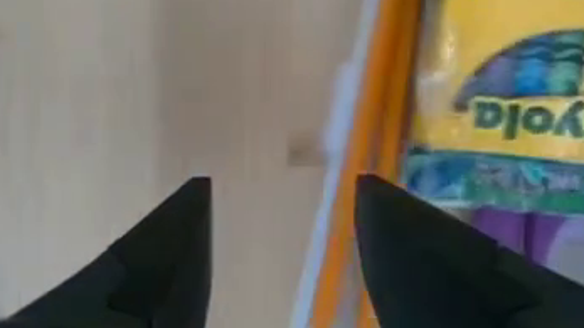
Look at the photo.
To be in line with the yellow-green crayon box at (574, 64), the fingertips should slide 78 millimeters right.
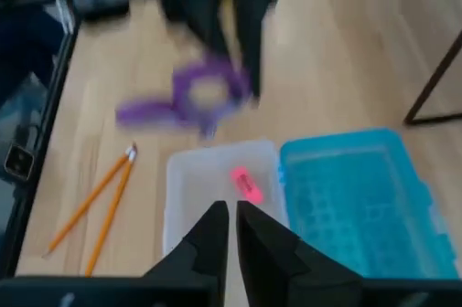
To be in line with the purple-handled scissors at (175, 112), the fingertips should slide 25 millimeters left.
